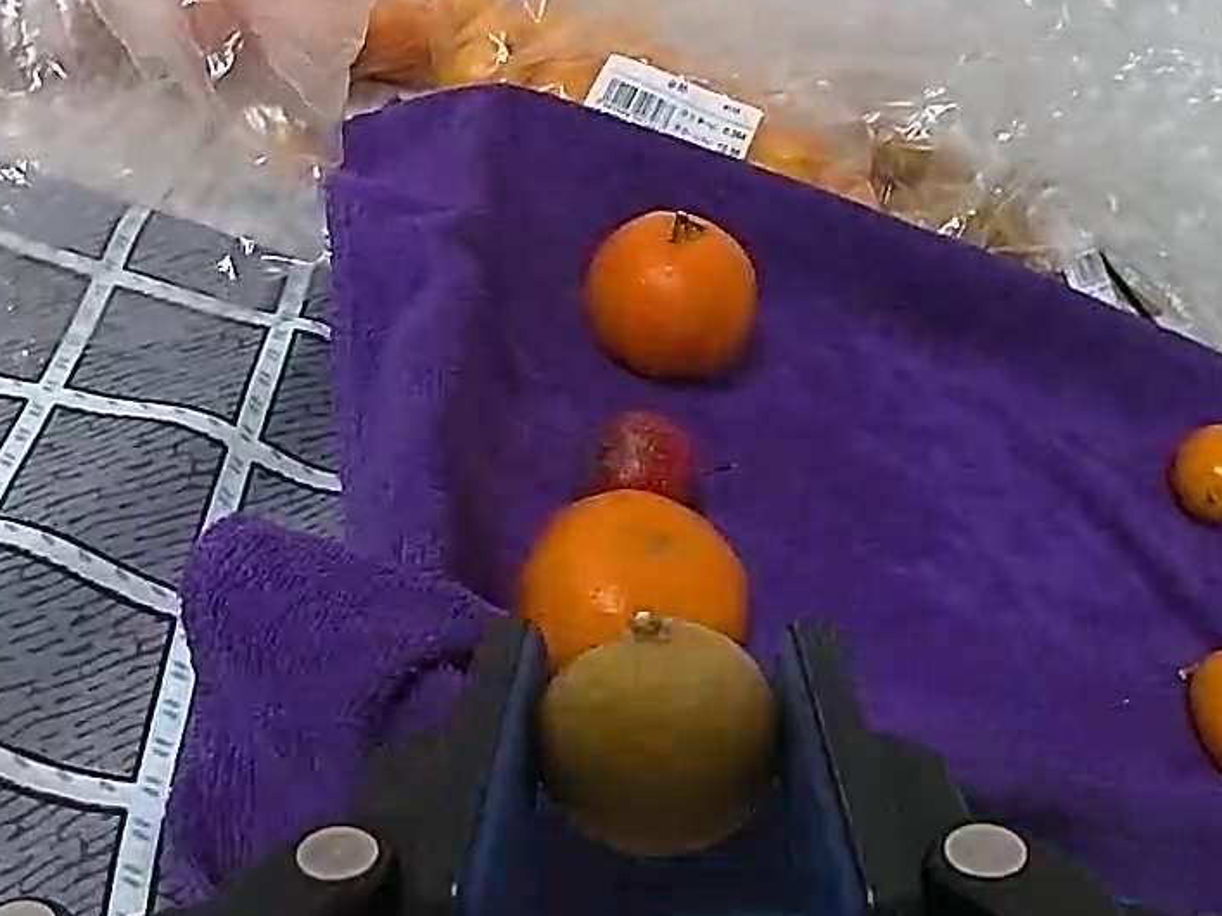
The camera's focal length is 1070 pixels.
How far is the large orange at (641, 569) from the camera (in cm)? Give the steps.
Real size: about 3.8 cm
Opposite edges: (518, 589), (734, 555)
Size in pixels = sqrt((734 - 518)^2 + (589 - 555)^2) = 219 px
Depth = focal length * real size / size in pixels = 1070 * 3.8 / 219 = 18.6 cm
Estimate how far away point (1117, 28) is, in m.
0.42
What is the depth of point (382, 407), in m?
0.18
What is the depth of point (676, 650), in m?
0.11
